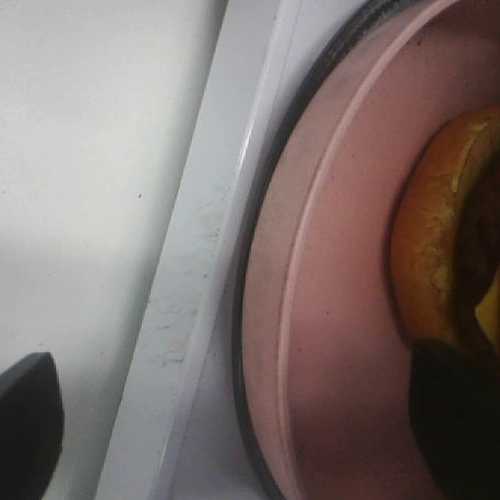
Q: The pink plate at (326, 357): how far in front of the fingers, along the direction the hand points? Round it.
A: 7 cm.
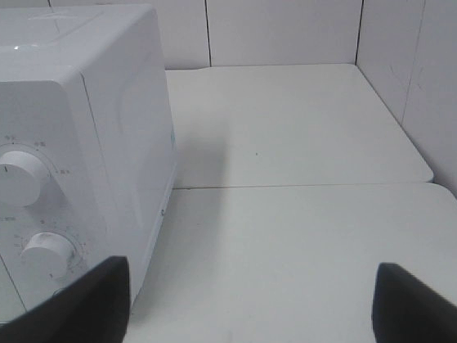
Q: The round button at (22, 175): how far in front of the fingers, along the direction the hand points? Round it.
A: 17 cm.
